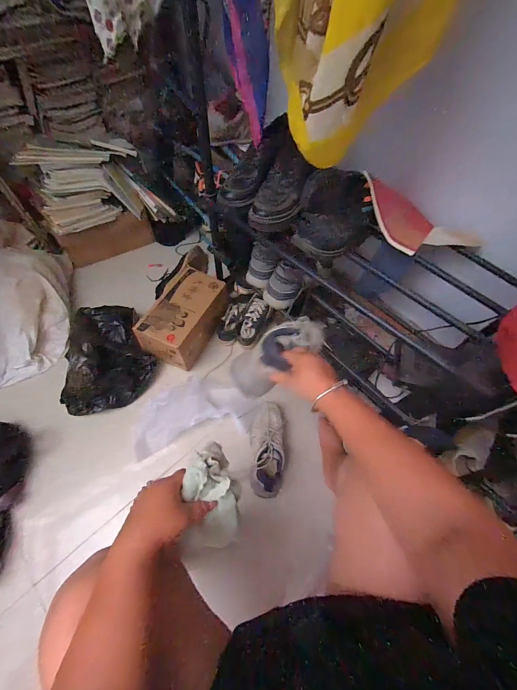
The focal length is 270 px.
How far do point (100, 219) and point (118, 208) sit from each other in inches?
3.44

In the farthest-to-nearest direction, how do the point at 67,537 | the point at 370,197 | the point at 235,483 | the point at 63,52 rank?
the point at 63,52 → the point at 67,537 → the point at 370,197 → the point at 235,483

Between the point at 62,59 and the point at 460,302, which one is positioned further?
the point at 62,59

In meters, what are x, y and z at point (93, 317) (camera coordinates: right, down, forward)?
(-0.569, -0.097, 0.934)

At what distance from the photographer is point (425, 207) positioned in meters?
0.63

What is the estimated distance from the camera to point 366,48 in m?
0.27

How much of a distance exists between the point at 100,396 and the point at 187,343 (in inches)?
13.15

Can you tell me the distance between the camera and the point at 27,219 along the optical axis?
3.625 ft

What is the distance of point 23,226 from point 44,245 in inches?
3.53

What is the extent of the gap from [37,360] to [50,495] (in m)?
0.44

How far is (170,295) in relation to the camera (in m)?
0.91

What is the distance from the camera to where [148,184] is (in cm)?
111.1

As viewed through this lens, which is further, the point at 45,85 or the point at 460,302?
the point at 45,85

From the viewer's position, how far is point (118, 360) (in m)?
0.90

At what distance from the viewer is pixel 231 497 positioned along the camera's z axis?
1.386 feet

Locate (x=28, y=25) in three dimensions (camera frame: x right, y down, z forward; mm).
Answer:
(-739, -1027, 868)

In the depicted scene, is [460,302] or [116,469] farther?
[116,469]

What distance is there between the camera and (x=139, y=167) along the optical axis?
106.6 centimetres

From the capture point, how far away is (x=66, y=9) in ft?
2.89

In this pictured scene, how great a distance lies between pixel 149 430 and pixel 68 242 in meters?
0.82

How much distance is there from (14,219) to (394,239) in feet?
4.51

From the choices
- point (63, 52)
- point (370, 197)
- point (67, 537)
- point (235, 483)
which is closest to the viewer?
point (235, 483)

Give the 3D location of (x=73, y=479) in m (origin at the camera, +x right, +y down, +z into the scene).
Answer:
(-0.553, 0.403, 0.808)
